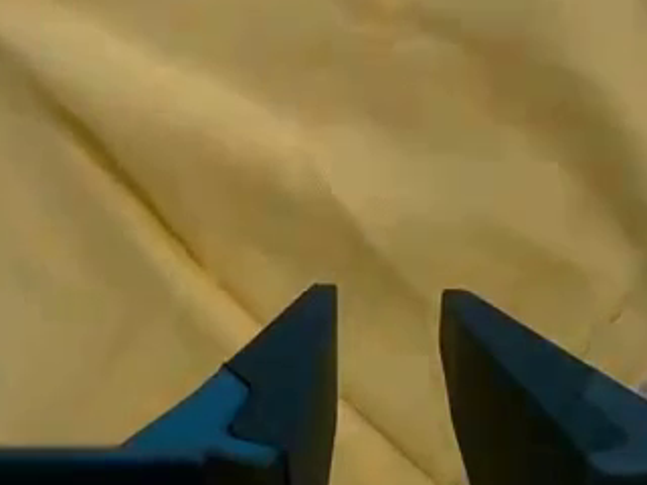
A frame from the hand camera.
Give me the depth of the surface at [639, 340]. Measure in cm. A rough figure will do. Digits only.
18
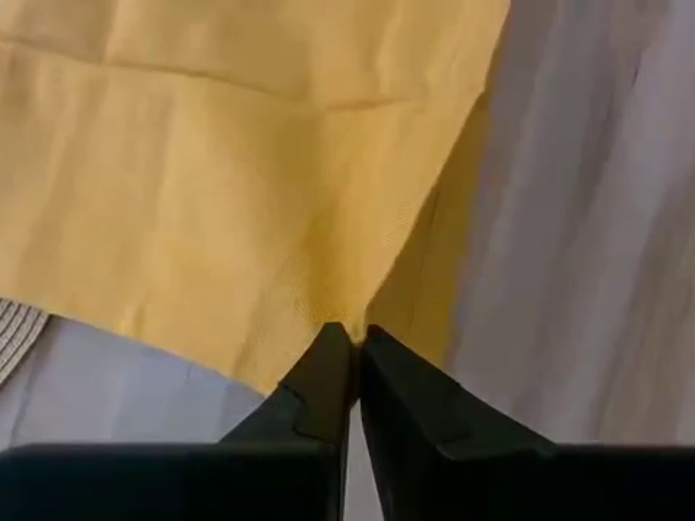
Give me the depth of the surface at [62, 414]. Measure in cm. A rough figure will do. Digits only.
19
